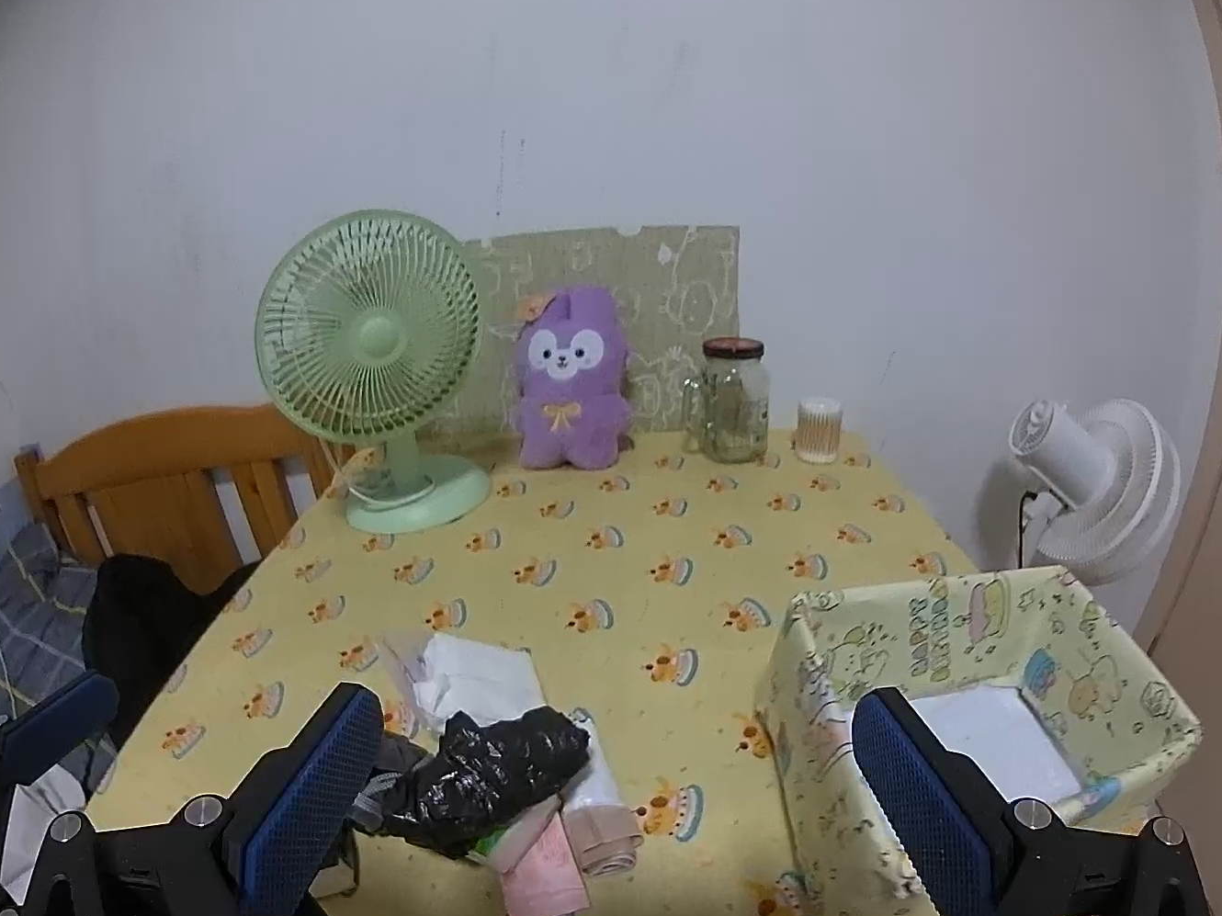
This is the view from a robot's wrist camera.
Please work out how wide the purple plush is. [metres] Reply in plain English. Around 0.125 m, I'd say.
